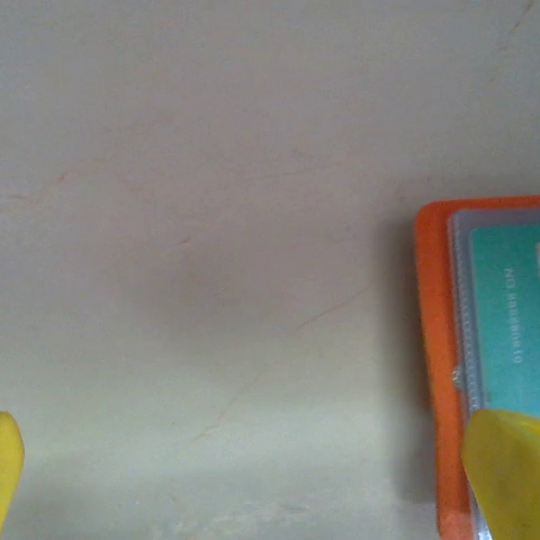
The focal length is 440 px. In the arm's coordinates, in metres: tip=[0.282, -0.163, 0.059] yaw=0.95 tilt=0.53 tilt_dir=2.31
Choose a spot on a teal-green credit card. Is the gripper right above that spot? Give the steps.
Teal-green credit card: at (531, 269)
Where the gripper would land: (224, 392)
Gap right in the image ≈ 0.088 m
Gap up in the image ≈ 0.036 m
Image right, in the arm's axes = (cos(yaw), sin(yaw)) = (cos(0.95), sin(0.95)) = (0.582, 0.813)
Image up, in the arm's axes = (-sin(yaw), cos(yaw)) = (-0.813, 0.582)
Move = gap right × image right + gap up × image up = 0.088 × (0.582, 0.813) + 0.036 × (-0.813, 0.582) = (0.022, 0.092) m
New position = tip + move = (0.282, -0.163) + (0.022, 0.092) = (0.304, -0.071) m
Length of the move = √(0.022² + 0.092²) = 0.095 m
Lined up (within 0.02 m)? 0.095 ≥ 0.02, so no
